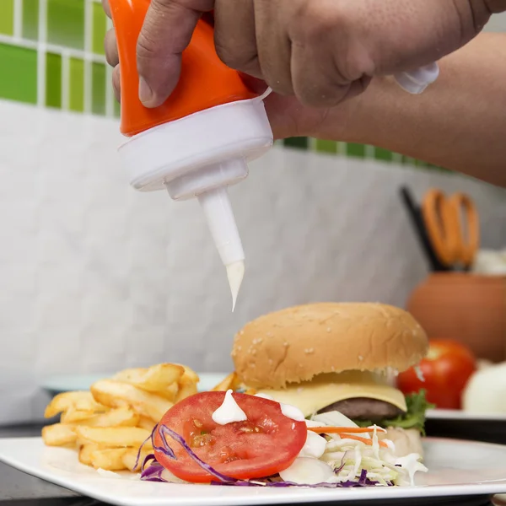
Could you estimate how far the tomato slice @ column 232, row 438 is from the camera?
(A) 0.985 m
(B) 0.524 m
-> (B) 0.524 m
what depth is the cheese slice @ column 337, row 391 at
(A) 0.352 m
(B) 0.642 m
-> (B) 0.642 m
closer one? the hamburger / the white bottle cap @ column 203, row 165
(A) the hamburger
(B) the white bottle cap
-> (B) the white bottle cap
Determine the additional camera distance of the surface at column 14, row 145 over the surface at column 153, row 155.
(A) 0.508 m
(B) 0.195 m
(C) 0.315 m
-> (C) 0.315 m
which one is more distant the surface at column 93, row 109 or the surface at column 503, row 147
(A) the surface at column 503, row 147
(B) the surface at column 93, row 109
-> (B) the surface at column 93, row 109
